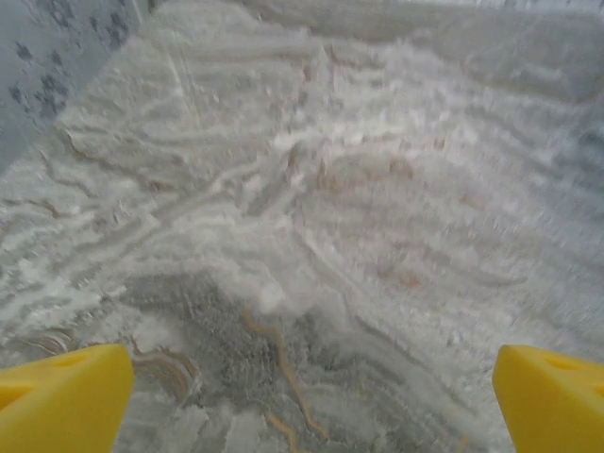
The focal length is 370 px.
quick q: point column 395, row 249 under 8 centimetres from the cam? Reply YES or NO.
NO

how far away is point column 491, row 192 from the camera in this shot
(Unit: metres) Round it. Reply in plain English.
Point column 491, row 192 lies at roughly 0.21 metres from the camera.

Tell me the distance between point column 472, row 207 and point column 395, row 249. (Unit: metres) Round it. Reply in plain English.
Measured in 3D, the distance from point column 472, row 207 to point column 395, row 249 is 0.05 metres.

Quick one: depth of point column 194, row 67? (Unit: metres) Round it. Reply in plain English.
Point column 194, row 67 is at a depth of 0.29 metres.

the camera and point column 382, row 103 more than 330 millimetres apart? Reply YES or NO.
NO

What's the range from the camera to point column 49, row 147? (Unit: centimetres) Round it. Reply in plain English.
The distance between the lens and point column 49, row 147 is 24 centimetres.

